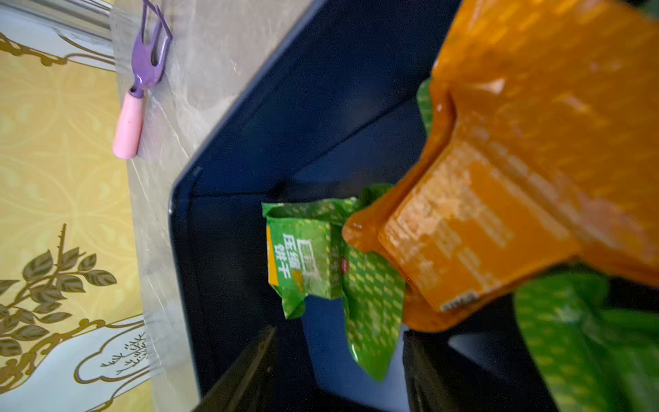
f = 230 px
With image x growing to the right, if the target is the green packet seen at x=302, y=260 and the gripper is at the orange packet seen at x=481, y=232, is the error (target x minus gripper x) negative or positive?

negative

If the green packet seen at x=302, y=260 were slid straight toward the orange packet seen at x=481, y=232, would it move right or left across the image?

right

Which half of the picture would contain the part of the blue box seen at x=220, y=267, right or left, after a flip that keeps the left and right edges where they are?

left

